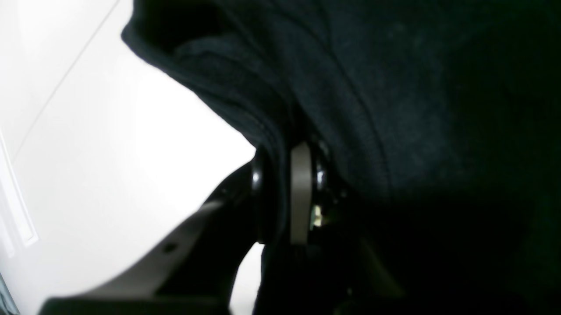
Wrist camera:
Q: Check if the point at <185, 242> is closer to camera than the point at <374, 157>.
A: yes
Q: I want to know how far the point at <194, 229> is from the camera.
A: 0.066 m
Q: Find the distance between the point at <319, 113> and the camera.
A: 0.090 m
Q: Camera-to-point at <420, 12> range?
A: 0.078 m
